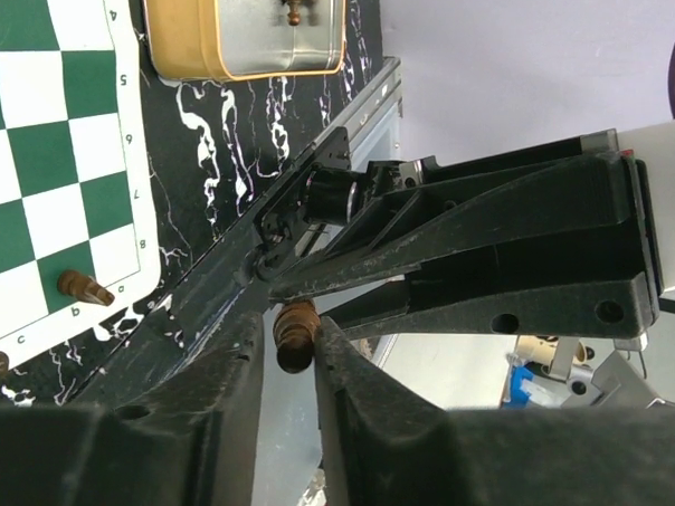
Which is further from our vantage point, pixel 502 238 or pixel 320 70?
pixel 320 70

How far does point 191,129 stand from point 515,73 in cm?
46.6

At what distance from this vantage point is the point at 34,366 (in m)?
0.275

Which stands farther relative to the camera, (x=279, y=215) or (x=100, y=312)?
(x=279, y=215)

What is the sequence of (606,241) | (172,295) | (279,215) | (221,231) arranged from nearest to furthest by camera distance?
(606,241) → (172,295) → (221,231) → (279,215)

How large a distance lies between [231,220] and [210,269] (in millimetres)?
49

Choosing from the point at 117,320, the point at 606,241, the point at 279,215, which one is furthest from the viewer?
the point at 279,215

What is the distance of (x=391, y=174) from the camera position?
0.471m

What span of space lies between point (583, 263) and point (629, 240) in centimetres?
1.6

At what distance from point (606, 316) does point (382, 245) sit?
0.080 metres

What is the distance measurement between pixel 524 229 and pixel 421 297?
0.044 meters

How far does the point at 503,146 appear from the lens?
727mm

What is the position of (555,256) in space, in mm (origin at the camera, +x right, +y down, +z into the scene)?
(78, 1, 181)

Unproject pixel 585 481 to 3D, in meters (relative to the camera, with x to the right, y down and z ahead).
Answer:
(0.016, 0.015, 0.032)

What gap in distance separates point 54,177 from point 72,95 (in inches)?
1.88

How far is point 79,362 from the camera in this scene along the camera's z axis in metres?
0.306

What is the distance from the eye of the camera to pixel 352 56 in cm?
58.8

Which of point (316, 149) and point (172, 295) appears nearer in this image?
point (172, 295)

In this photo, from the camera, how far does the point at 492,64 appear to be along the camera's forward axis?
655 mm

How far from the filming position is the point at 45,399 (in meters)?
0.287

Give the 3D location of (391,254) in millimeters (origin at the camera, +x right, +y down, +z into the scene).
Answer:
(19, 0, 175)

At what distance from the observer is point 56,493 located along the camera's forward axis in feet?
0.092

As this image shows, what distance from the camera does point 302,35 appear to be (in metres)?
0.447
